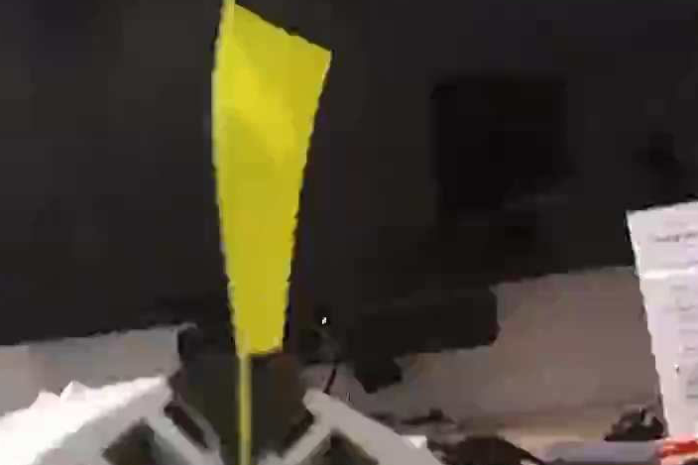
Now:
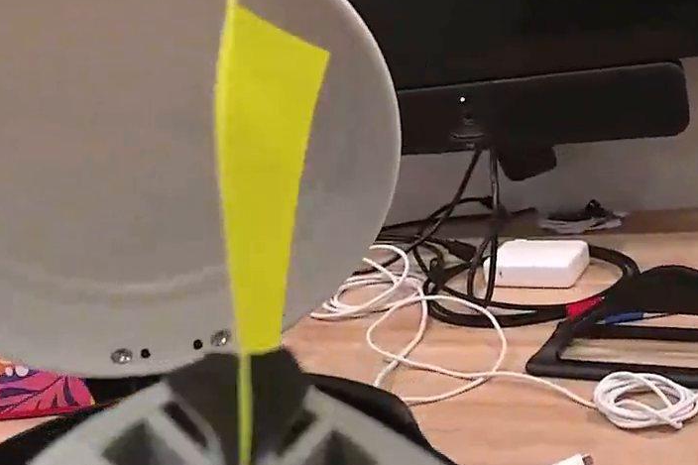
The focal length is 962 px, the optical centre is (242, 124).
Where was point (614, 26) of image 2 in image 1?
[439, 259]
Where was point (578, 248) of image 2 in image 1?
[419, 439]
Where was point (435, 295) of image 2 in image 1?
out of view
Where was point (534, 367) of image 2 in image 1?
out of view
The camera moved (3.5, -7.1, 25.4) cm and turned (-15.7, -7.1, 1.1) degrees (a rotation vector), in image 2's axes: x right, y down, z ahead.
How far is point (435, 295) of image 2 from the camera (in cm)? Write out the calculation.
Same point in image 1: out of view, so can't triangulate
Estimated depth ~ 99.2 cm
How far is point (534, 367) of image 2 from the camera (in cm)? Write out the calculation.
Same point in image 1: out of view, so can't triangulate
Estimated depth ~ 78.9 cm
